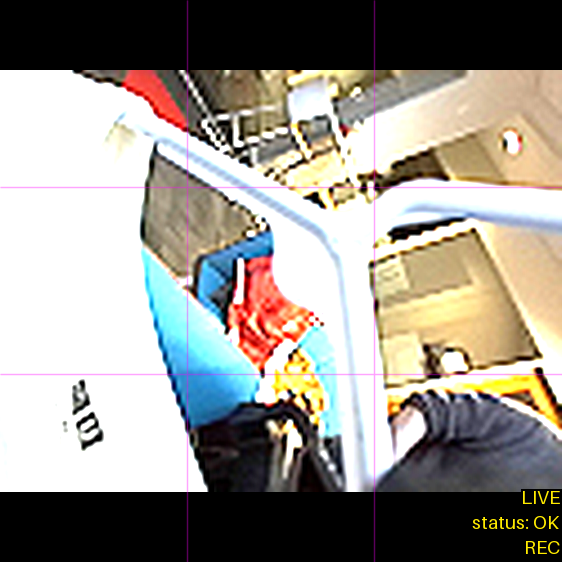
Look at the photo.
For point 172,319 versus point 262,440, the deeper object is point 262,440.
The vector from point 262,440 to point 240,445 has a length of 5.2 centimetres.
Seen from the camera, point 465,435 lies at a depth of 97.2 centimetres.
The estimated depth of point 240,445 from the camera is 86.3 centimetres.
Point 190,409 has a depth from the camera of 82.0 centimetres.
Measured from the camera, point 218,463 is 86.7 centimetres away.
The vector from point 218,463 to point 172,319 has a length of 35.9 centimetres.
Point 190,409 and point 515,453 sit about 73.0 centimetres from each other.
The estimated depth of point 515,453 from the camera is 92.6 centimetres.
